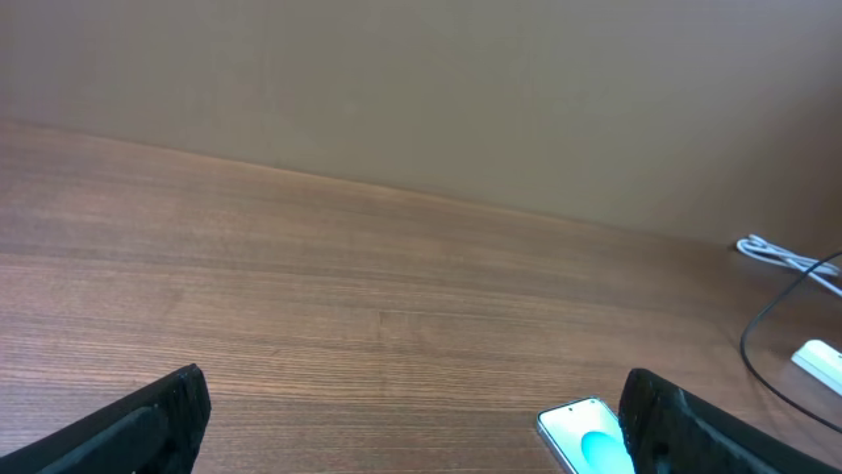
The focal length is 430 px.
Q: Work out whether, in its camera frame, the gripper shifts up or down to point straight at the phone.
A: Down
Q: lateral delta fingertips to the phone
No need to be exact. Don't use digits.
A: Right twelve centimetres
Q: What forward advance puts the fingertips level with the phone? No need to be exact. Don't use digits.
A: Fifteen centimetres
